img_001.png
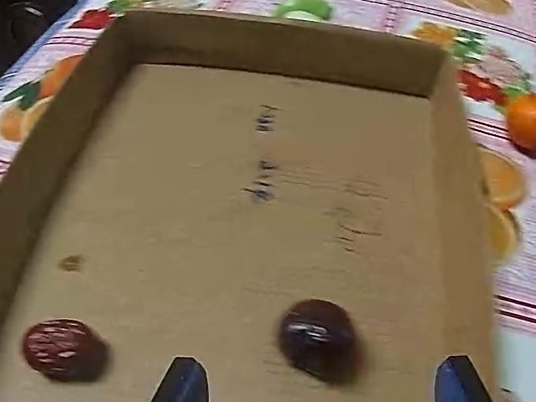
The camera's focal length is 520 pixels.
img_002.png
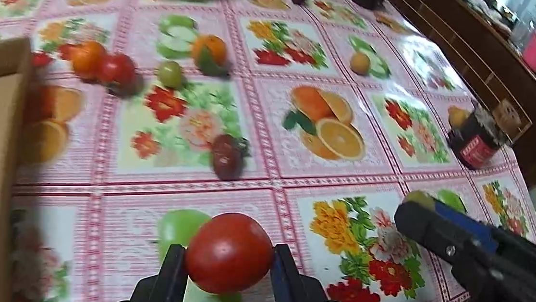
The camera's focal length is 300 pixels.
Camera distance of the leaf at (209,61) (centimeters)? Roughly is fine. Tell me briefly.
It's 24 cm away.
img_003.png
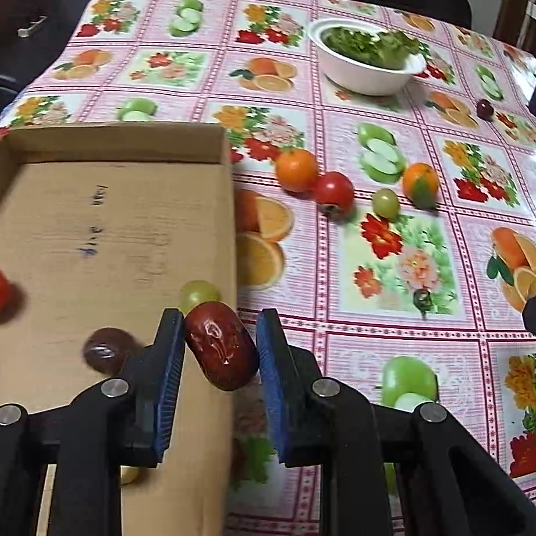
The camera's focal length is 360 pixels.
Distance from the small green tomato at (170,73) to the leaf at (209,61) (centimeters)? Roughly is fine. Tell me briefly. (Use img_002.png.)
About 4 cm.
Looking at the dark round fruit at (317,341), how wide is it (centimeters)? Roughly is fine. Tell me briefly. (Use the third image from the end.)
3 cm wide.
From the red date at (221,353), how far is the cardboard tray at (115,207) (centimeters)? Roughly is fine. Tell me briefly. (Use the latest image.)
Straight line: 18 cm.
